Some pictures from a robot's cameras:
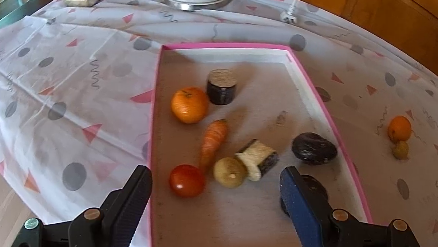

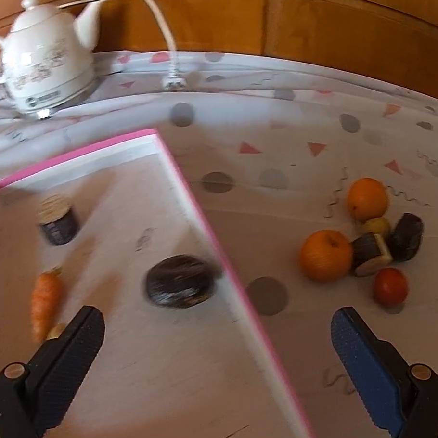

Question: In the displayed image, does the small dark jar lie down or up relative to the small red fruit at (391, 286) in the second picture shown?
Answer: up

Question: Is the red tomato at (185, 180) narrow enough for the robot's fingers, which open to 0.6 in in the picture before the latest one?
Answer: No

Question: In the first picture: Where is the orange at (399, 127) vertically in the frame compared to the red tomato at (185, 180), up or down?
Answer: up

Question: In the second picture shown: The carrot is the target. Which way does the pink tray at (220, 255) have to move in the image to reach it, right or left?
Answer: left

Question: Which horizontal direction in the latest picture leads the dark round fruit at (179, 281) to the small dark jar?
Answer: left

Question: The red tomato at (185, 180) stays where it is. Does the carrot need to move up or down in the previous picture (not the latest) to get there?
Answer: down

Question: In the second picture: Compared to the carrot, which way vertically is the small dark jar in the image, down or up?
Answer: up

